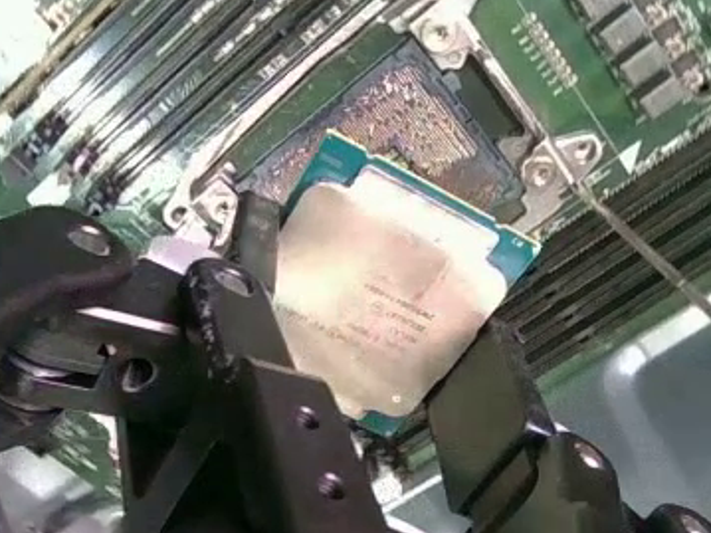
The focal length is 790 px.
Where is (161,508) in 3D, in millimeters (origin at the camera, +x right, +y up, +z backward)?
(-24, -30, -93)

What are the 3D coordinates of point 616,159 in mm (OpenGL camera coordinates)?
(70, 28, -218)

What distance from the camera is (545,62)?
205mm

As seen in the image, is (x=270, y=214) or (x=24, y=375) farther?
(x=270, y=214)

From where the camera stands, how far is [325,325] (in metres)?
0.146

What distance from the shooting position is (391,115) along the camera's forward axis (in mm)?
204

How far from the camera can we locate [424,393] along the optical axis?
6.11 inches

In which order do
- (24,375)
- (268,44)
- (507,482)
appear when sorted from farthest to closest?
(268,44), (507,482), (24,375)

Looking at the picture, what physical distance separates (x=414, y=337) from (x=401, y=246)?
19 millimetres

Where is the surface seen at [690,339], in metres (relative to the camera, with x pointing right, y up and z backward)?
(0.101, -0.022, -0.240)

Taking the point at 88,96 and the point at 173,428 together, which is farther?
the point at 88,96

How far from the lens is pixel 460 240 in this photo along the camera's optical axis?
141 millimetres

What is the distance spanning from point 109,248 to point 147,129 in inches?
4.18

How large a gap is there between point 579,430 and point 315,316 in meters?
0.124

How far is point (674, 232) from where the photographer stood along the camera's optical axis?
227mm

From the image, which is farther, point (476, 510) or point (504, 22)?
point (504, 22)

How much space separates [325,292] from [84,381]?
5.2cm

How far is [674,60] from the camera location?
0.676 feet

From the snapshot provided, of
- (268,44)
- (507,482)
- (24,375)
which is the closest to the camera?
(24,375)

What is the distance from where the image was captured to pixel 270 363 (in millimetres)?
98

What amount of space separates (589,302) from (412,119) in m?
0.080

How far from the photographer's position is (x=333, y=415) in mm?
88

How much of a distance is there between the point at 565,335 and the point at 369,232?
0.124 m
